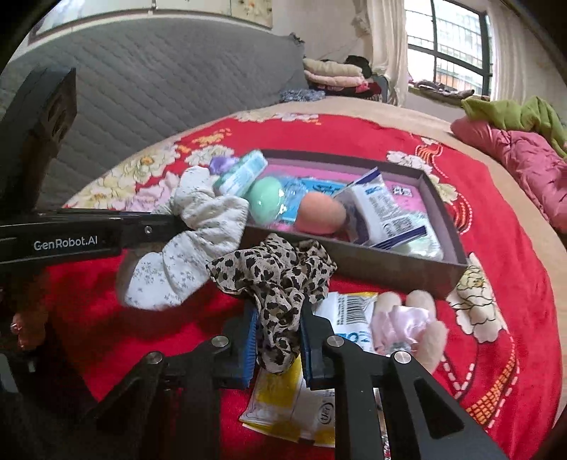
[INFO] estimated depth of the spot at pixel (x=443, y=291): 14.5 cm.
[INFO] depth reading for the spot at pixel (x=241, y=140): 47.1 cm.
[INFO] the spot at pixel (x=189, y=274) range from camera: 12.3 cm.
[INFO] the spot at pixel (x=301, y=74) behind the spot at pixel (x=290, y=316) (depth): 128.9 cm.
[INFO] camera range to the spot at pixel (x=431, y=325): 10.5 cm.
